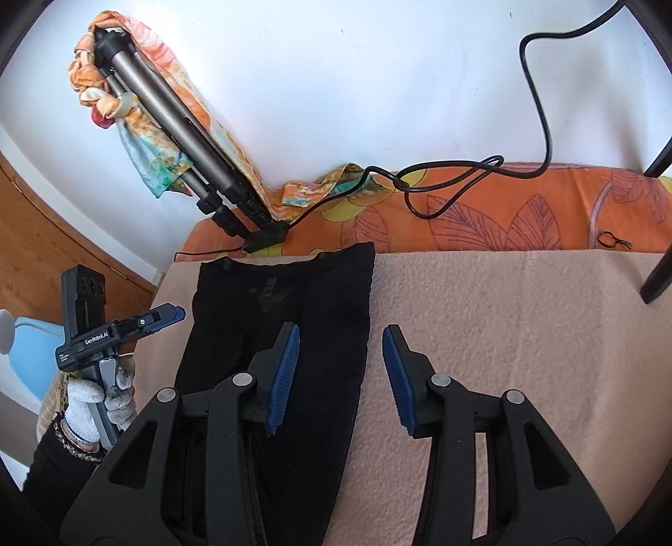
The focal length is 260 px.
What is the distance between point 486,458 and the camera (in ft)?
0.285

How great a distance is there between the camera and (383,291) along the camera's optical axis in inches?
6.76

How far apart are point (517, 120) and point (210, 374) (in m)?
0.330

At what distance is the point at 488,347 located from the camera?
4.68 inches

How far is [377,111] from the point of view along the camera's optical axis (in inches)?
7.02

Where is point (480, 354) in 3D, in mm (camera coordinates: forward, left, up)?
(119, -77, -48)

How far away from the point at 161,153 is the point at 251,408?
0.229 meters

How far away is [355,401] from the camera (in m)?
0.134

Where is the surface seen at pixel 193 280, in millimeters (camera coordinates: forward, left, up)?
(339, 212, -21)

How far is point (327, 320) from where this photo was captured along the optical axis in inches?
6.09

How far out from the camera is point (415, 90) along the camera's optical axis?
0.151 m

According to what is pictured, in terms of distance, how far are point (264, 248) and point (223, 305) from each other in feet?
0.254

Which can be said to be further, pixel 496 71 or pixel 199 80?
pixel 199 80

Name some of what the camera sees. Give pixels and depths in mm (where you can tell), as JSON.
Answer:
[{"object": "black garment", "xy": [294, 303], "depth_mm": 203}, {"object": "trailing cable", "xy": [442, 184]}]

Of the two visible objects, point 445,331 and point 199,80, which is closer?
point 445,331

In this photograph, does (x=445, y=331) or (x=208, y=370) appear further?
(x=208, y=370)

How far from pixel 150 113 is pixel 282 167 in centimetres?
15.7

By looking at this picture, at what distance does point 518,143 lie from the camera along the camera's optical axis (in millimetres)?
152
